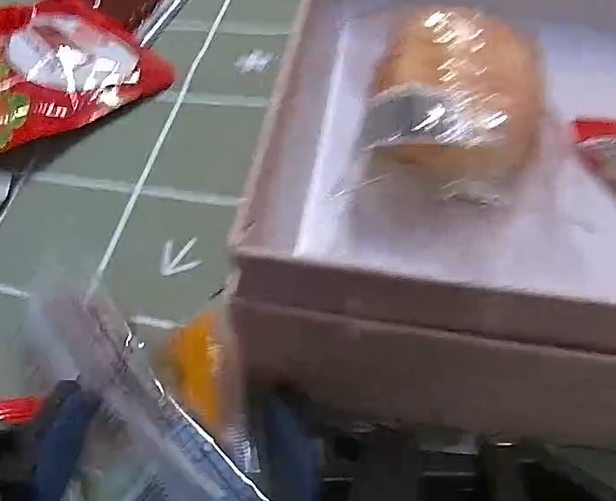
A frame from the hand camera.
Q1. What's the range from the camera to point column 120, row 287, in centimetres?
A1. 19.9

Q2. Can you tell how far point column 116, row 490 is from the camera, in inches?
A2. 6.1

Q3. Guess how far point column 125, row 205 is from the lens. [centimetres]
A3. 21.9

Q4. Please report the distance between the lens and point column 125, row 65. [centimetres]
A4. 25.5

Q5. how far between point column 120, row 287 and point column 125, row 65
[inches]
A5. 4.2

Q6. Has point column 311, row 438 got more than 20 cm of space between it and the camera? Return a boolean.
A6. False

